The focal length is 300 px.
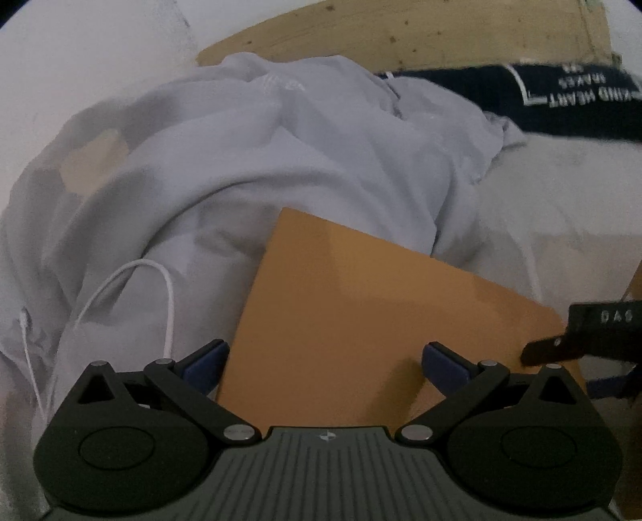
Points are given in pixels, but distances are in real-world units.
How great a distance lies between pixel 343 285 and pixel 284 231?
0.159 feet

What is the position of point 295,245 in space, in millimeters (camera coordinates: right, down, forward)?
(-19, -18, 170)

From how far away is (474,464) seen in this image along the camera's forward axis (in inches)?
1.80

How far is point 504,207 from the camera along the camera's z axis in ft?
1.31

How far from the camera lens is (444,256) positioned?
341 mm

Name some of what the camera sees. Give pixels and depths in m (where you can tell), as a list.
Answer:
- orange-brown box lid (372,320): 0.153 m
- rumpled grey duvet (249,160): 0.232 m
- dark navy pillow (562,104)
- wooden headboard (401,36): 0.648 m
- white charging cable (170,302)
- grey bedsheet (562,209): 0.359 m

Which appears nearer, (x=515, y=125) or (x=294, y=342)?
(x=294, y=342)

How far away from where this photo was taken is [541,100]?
1.594 ft

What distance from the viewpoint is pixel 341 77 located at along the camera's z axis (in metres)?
0.51

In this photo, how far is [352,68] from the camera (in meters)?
0.52

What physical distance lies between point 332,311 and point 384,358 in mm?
35

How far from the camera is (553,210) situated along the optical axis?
0.36 meters

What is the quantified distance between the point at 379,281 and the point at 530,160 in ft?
1.71

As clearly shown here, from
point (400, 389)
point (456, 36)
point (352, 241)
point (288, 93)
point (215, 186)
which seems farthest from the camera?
point (456, 36)

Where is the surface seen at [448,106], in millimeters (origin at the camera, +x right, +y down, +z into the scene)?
(251, -360, 526)

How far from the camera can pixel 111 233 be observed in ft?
0.68

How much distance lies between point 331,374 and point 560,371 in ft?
0.31

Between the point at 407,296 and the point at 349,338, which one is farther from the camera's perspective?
the point at 407,296
